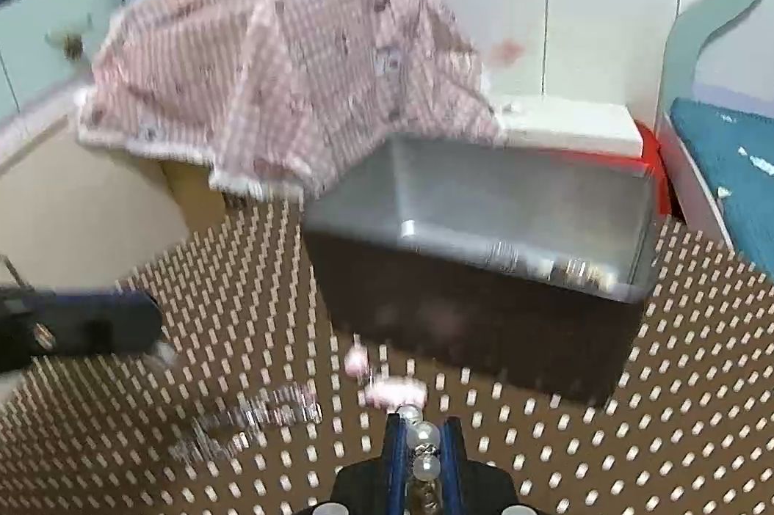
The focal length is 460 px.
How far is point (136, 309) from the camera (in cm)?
12.0
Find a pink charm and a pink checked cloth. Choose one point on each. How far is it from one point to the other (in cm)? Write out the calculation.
Pink charm: pixel (385, 393), depth: about 19.2 cm
Pink checked cloth: pixel (280, 81), depth: about 64.7 cm
Difference across the image: about 46.9 cm
Depth difference = 64.7 - 19.2 = 45.5 cm
Straight-line distance = sqrt(difference across the image^2 + depth difference^2) = sqrt(46.9^2 + 45.5^2) = 65.3 cm
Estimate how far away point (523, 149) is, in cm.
21.3
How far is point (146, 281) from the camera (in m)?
0.282
